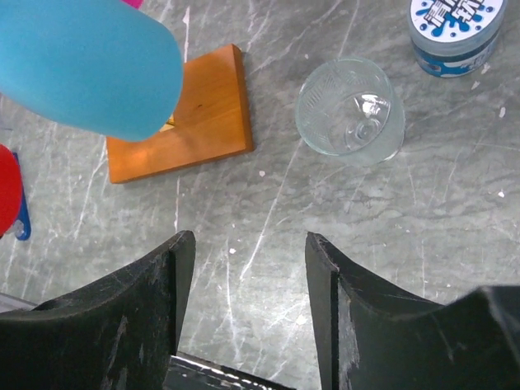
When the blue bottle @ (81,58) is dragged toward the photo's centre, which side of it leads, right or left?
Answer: right
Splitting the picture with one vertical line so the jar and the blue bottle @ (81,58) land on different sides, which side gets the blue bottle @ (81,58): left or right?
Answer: left
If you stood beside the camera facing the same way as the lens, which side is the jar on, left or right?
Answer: right
